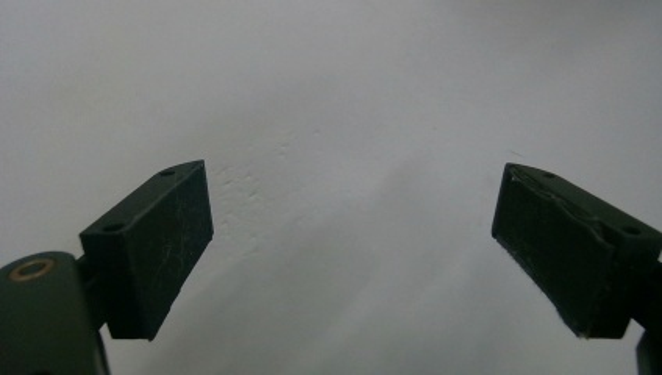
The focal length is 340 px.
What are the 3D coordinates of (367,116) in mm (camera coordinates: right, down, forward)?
(18, -34, 163)

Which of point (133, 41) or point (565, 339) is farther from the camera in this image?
point (133, 41)

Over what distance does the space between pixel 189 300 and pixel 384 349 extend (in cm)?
7.5

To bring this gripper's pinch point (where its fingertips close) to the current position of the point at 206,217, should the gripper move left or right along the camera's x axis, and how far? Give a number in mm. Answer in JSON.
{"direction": "left", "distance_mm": 40}

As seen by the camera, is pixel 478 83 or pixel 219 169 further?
pixel 478 83

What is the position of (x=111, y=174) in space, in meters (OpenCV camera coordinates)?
(-0.093, -0.006, 0.143)

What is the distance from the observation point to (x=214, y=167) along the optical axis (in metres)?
0.147

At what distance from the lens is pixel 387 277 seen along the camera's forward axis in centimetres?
13.4

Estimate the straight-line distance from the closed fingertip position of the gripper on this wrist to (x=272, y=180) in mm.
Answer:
49

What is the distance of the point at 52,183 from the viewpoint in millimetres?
140

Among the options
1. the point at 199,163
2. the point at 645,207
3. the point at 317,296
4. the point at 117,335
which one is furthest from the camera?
the point at 645,207

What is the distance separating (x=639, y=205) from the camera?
15.5 cm

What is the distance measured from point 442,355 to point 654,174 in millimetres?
139

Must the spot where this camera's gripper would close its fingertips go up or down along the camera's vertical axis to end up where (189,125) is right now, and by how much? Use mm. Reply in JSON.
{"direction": "up", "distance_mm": 24}

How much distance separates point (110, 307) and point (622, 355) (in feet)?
0.558

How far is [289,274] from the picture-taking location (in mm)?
132

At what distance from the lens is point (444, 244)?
0.464ft

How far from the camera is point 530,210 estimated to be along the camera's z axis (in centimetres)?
8.3

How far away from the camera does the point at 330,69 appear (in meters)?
0.173

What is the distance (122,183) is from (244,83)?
0.233 feet

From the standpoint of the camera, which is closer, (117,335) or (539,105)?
(117,335)

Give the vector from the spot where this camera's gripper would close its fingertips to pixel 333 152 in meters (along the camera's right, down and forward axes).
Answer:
(-0.004, -0.011, 0.046)

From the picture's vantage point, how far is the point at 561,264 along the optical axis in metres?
0.074

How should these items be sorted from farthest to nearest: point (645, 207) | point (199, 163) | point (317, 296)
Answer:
point (645, 207) > point (317, 296) > point (199, 163)

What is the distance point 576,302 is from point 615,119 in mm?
153

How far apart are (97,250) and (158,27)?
0.154 metres

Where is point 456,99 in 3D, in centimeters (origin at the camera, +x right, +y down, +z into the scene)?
(6.3, -4.5, 17.1)
